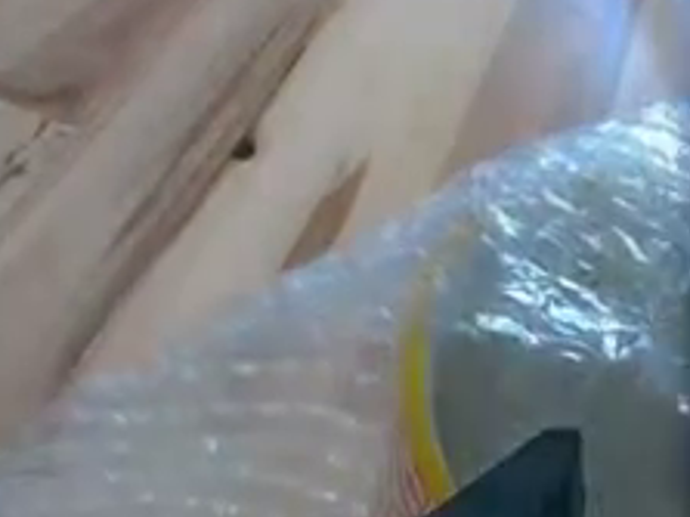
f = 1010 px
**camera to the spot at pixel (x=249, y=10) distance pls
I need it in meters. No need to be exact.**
0.30 m or so.

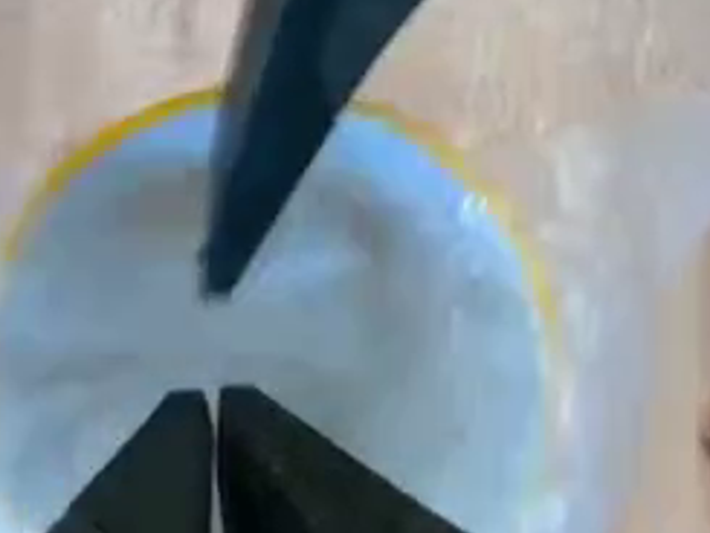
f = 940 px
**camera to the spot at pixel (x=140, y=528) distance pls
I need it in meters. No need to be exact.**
0.07 m or so.

